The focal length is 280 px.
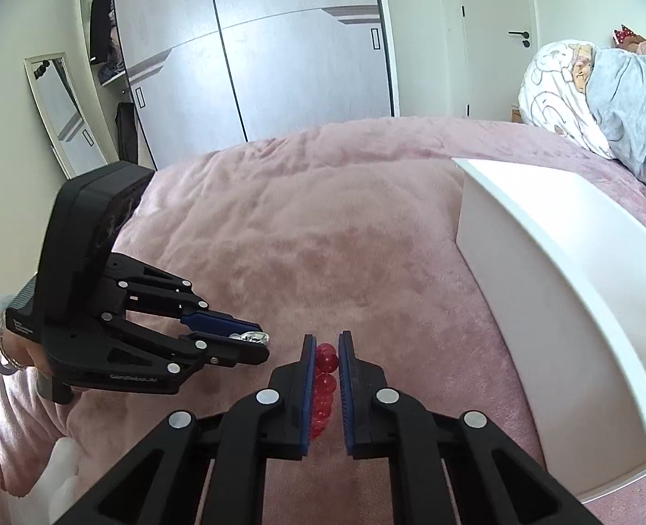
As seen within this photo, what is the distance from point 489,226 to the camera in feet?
0.657

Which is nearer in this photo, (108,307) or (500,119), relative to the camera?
(108,307)

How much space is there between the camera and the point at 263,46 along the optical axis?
1.224 metres

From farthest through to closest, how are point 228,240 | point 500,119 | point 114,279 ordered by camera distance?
point 500,119, point 228,240, point 114,279

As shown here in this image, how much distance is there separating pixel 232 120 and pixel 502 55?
1932mm

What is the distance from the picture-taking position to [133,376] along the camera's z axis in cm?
11.0

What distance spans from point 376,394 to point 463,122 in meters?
0.674

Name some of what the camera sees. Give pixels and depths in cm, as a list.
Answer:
- white tray [560, 285]: 11.0 cm

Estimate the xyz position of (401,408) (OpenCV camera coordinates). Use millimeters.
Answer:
(21, 40, 68)

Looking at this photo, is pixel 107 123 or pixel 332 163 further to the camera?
pixel 107 123

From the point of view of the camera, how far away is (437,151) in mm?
460

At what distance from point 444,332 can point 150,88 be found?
6.318 feet

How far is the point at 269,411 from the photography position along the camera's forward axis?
6.8 cm

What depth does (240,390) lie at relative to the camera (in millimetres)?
195

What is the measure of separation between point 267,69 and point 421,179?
4.684 ft

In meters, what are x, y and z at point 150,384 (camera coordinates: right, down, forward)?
(-0.089, 0.062, 0.116)

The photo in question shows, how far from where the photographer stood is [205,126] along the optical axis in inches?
58.39

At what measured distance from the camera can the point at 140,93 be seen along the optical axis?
4.122 ft
